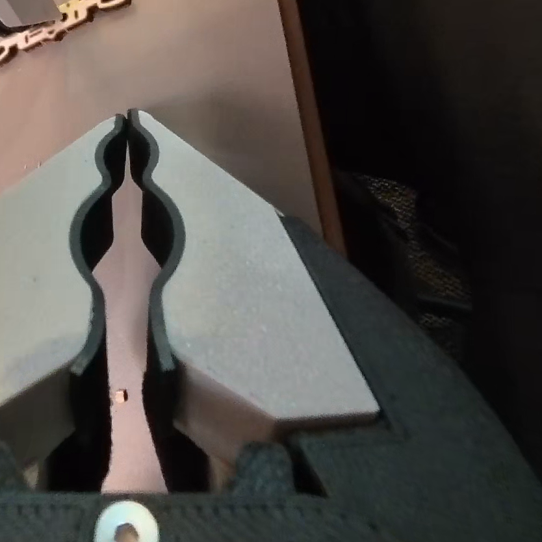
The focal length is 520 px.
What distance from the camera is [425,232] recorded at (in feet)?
0.618

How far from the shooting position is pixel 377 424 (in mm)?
73

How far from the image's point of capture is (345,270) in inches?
3.60

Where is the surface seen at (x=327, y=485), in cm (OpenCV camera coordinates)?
(0.5, 2.2, 6.6)

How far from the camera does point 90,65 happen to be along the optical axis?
14.7 centimetres

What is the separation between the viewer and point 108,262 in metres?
0.147

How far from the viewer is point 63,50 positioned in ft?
0.492

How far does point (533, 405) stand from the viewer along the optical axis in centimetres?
16.3

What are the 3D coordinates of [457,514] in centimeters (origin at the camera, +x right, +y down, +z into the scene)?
(1.7, 2.4, 6.7)

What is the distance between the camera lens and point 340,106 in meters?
0.183

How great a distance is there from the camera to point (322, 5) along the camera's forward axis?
183 mm
